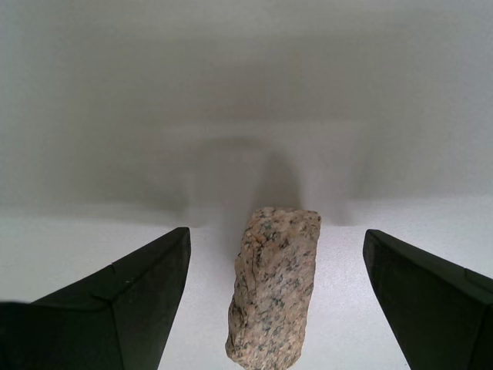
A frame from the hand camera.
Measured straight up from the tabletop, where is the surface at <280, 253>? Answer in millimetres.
38

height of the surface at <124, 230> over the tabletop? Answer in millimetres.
0

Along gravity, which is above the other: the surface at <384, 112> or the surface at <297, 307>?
surface at <297, 307>

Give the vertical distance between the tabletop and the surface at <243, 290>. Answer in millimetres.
35

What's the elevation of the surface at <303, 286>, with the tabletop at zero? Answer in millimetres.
28

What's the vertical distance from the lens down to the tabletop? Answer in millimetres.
111

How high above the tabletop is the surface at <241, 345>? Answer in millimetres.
39

